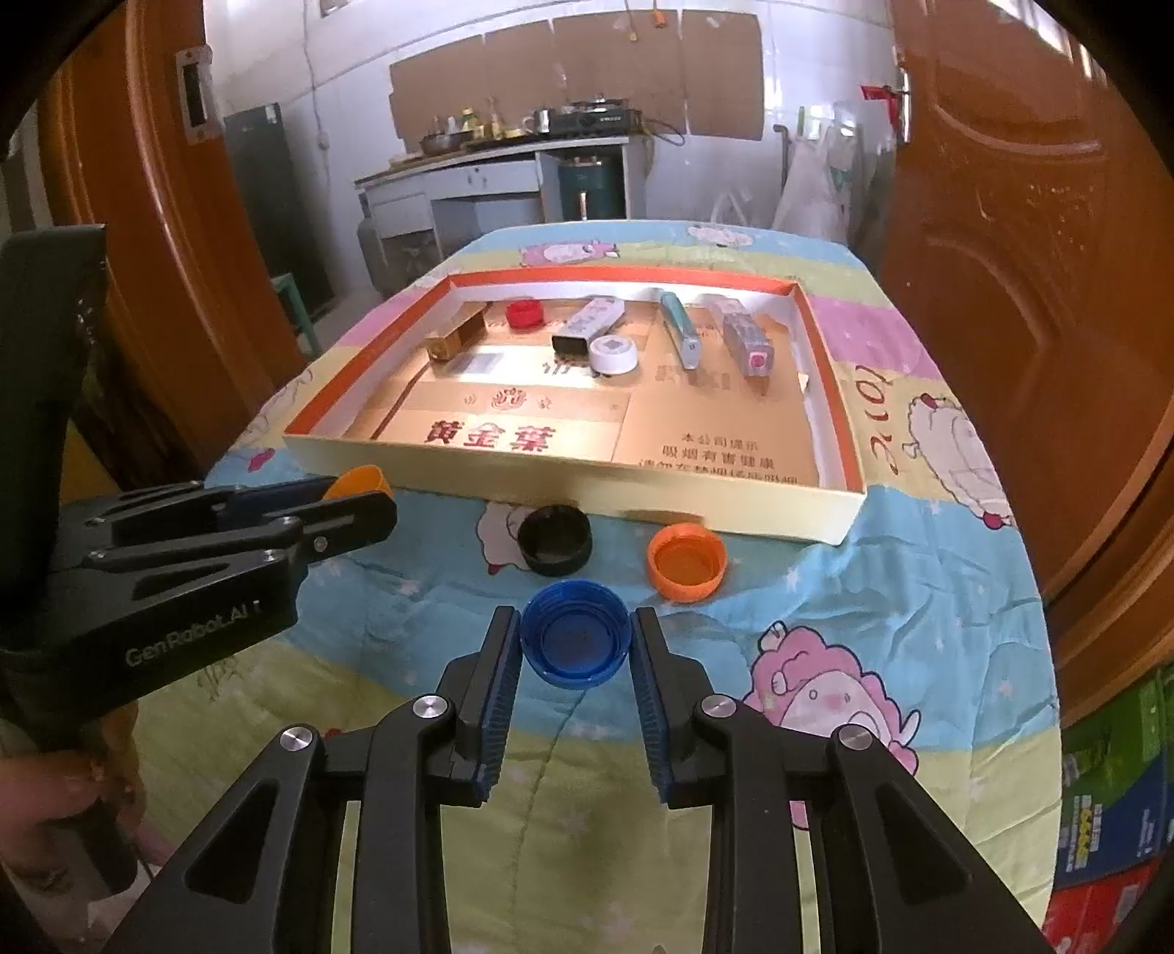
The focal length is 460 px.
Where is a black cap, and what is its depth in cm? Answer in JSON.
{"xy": [556, 534], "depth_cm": 18.8}
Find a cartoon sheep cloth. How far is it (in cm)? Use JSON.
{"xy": [813, 687], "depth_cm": 13.8}
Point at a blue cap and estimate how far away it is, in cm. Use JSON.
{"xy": [577, 627], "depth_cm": 12.4}
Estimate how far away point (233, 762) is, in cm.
12.9
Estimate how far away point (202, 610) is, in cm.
6.8
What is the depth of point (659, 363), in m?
0.274
